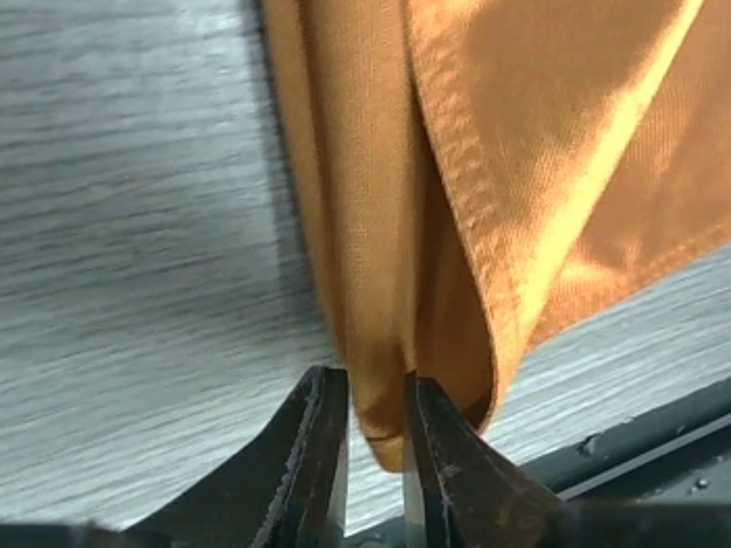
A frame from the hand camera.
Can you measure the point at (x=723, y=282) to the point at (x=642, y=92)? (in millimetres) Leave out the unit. 94
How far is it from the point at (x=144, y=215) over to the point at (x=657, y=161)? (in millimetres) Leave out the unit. 120
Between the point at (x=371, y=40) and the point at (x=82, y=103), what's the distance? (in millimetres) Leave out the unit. 44
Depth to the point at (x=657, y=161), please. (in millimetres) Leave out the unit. 189
